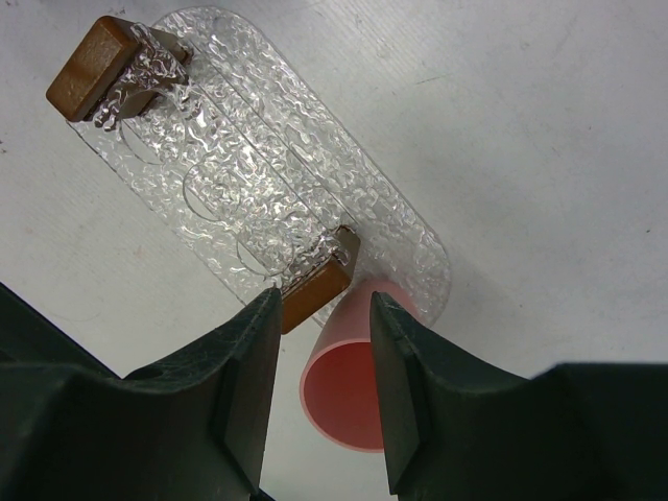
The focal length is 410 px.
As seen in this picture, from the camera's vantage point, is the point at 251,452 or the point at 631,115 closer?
the point at 251,452

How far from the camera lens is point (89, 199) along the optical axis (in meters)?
0.331

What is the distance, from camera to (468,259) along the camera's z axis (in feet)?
1.001

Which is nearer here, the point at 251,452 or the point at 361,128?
the point at 251,452

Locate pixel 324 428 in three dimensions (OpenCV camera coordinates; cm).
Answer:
(-0.5, 10.5, 23.9)

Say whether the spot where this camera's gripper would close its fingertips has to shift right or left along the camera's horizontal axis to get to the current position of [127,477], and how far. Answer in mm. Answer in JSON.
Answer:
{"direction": "left", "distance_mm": 20}

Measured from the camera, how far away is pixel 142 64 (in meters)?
0.220

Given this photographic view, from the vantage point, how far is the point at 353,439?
24.2cm

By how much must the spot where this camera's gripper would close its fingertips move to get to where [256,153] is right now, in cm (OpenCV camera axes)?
(-4.0, -7.3, 8.4)

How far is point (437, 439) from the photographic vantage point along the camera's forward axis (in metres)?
0.062

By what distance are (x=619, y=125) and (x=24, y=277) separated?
48.7cm

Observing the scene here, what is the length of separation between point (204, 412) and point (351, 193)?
249mm

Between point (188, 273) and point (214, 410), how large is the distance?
0.295 meters

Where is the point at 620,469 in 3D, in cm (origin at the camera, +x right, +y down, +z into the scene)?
(2.0, 1.6, 2.9)

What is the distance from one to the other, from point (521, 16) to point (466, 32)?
3.3 centimetres

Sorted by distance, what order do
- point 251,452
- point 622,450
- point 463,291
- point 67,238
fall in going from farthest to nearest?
point 67,238 → point 463,291 → point 251,452 → point 622,450

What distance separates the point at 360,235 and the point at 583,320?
0.182 m

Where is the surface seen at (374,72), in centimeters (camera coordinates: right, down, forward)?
(2.8, -11.6, 26.9)

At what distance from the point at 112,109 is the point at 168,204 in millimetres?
60

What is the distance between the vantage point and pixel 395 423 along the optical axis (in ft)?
0.307

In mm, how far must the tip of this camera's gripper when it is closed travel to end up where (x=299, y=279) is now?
99

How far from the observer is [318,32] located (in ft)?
0.872

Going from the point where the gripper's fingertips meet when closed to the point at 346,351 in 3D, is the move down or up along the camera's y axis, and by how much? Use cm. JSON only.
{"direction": "down", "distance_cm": 5.3}

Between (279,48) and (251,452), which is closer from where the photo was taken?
(251,452)

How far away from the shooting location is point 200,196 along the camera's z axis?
25.2 centimetres

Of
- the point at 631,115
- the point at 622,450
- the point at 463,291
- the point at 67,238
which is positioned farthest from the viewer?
the point at 67,238

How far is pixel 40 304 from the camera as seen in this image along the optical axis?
1.236ft
